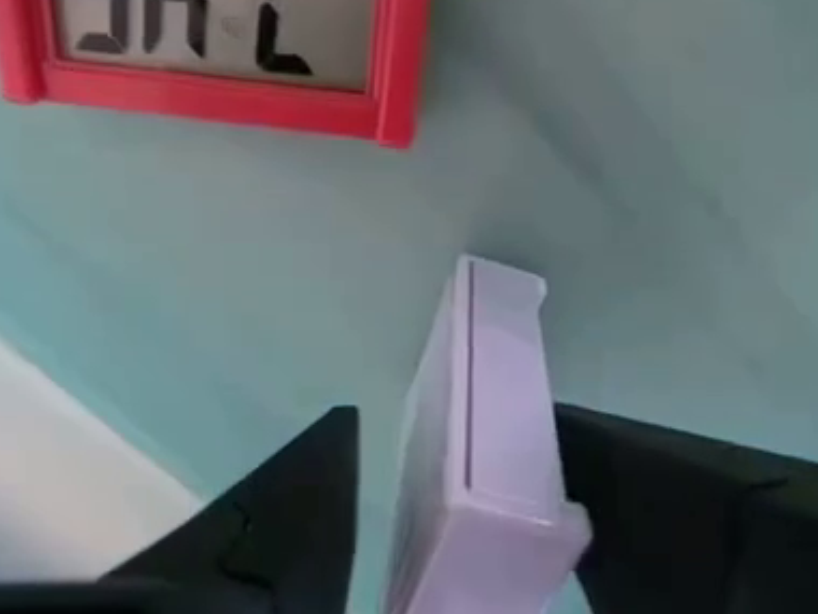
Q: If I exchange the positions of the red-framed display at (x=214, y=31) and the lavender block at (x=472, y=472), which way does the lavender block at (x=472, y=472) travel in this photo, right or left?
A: Left.
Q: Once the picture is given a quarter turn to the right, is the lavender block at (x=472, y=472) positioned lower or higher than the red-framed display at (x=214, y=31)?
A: Lower.
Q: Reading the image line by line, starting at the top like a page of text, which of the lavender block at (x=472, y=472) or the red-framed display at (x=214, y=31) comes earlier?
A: The red-framed display.
